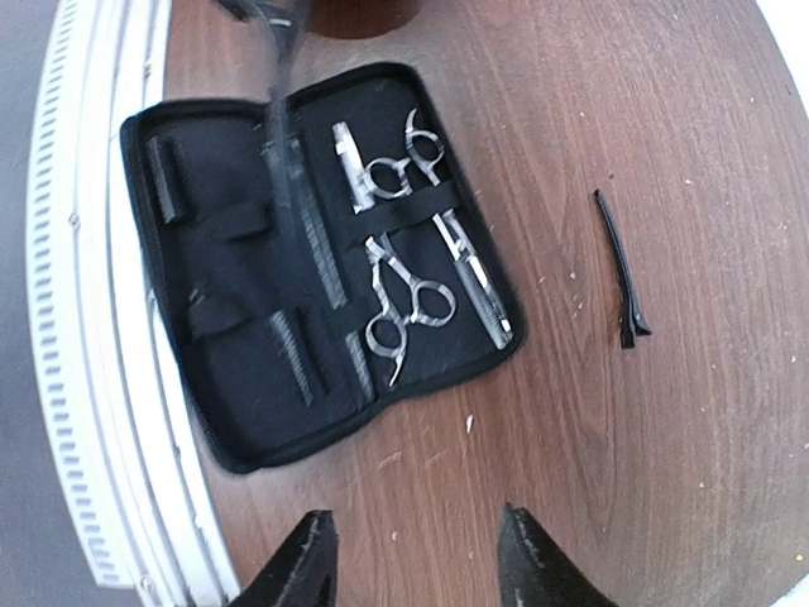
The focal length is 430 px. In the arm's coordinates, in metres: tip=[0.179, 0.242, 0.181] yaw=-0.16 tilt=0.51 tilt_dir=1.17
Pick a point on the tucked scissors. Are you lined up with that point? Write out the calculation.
Tucked scissors: at (381, 249)
Going straight down, the gripper lands at: (380, 413)
Error right in the image ~ 0.001 m
Error up in the image ~ 0.098 m
Image right, in the arm's axes = (cos(yaw), sin(yaw)) = (cos(-0.16), sin(-0.16)) = (0.987, -0.159)
Image up, in the arm's axes = (-sin(yaw), cos(yaw)) = (0.159, 0.987)
Move = error right * image right + error up * image up = 0.001 * (0.987, -0.159) + 0.098 * (0.159, 0.987) = (0.017, 0.097) m
Target = tip + move = (0.179, 0.242) + (0.017, 0.097) = (0.196, 0.339) m
Distance to move = sqrt(0.017**2 + 0.097**2) = 0.098 m
Lined up (within 0.02 m)? 0.098 >= 0.02, so no
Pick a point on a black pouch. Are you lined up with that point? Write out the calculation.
Black pouch: at (266, 328)
Going straight down, the gripper lands at: (380, 413)
Error right in the image ~ -0.064 m
Error up in the image ~ 0.051 m
Image right, in the arm's axes = (cos(yaw), sin(yaw)) = (cos(-0.16), sin(-0.16)) = (0.987, -0.159)
Image up, in the arm's axes = (-sin(yaw), cos(yaw)) = (0.159, 0.987)
Move = error right * image right + error up * image up = -0.064 * (0.987, -0.159) + 0.051 * (0.159, 0.987) = (-0.055, 0.061) m
Target = tip + move = (0.179, 0.242) + (-0.055, 0.061) = (0.124, 0.303) m
Distance to move = sqrt((-0.055)**2 + 0.061**2) = 0.082 m
Lined up (within 0.02 m)? 0.082 >= 0.02, so no
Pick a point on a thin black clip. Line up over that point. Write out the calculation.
Thin black clip: at (633, 323)
Going straight down, the gripper lands at: (380, 413)
Error right in the image ~ 0.179 m
Error up in the image ~ 0.051 m
Image right, in the arm's axes = (cos(yaw), sin(yaw)) = (cos(-0.16), sin(-0.16)) = (0.987, -0.159)
Image up, in the arm's axes = (-sin(yaw), cos(yaw)) = (0.159, 0.987)
Move = error right * image right + error up * image up = 0.179 * (0.987, -0.159) + 0.051 * (0.159, 0.987) = (0.185, 0.022) m
Target = tip + move = (0.179, 0.242) + (0.185, 0.022) = (0.364, 0.264) m
Distance to move = sqrt(0.185**2 + 0.022**2) = 0.186 m
Lined up before moving (within 0.02 m)? 0.186 >= 0.02, so no
